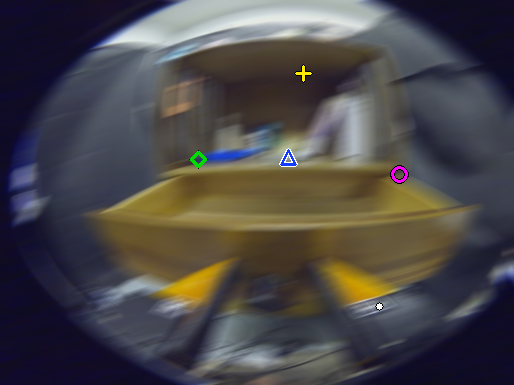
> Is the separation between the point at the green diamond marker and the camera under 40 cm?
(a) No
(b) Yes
a
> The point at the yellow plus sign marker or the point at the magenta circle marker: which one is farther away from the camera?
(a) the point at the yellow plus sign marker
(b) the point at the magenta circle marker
a
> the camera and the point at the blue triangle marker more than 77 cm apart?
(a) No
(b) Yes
a
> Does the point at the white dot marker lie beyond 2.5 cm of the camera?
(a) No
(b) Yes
b
